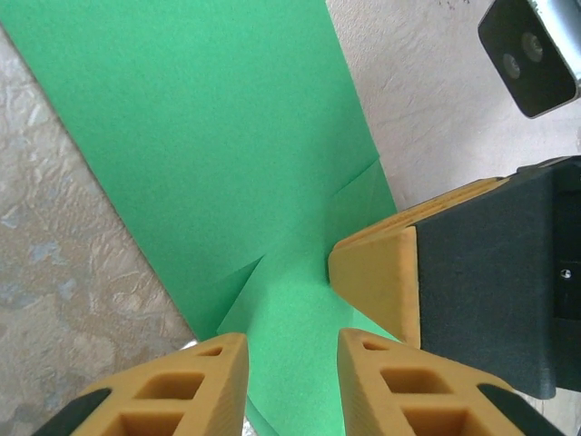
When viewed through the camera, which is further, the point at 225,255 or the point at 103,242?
the point at 225,255

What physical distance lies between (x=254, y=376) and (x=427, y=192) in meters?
0.114

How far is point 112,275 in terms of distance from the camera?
0.293ft

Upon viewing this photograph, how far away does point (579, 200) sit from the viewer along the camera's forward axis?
0.091 metres

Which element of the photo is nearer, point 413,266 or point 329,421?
point 413,266

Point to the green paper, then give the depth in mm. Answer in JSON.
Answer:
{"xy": [209, 145], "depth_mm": 104}

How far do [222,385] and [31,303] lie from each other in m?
0.050

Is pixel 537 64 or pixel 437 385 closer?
pixel 437 385

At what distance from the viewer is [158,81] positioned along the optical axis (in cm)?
9.5

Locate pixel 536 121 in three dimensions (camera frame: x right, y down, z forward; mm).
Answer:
(174, -66, 244)

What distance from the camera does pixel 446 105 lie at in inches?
6.97

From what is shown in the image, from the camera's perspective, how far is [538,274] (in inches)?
3.64

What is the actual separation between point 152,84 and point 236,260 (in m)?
0.055

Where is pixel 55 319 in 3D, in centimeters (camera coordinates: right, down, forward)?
(-5.4, 2.4, 8.2)

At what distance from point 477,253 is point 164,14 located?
106mm

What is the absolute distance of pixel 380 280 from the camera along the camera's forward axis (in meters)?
0.106

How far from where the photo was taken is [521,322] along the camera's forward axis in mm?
94

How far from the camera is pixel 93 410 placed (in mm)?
58
